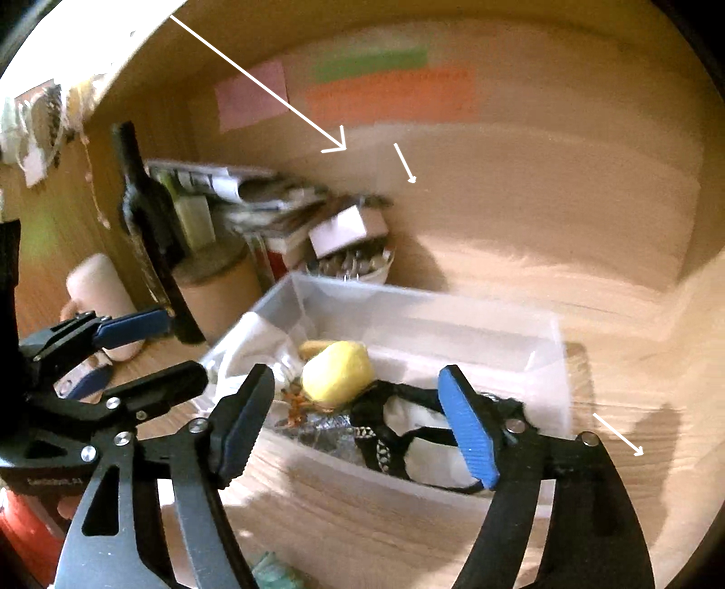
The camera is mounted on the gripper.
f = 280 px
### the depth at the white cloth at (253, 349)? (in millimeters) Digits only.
183

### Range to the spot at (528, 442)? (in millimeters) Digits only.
63

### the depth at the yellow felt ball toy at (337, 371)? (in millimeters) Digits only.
185

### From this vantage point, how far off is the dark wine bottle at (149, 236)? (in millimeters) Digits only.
239

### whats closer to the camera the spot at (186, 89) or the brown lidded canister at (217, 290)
brown lidded canister at (217, 290)

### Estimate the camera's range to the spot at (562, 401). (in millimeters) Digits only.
129

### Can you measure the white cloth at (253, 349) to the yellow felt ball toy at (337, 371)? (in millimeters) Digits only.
60

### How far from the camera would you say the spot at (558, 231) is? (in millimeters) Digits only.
253

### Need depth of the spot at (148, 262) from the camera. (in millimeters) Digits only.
247

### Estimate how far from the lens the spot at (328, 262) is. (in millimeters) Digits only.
324

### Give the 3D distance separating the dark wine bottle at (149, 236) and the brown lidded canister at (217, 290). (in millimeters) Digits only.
110

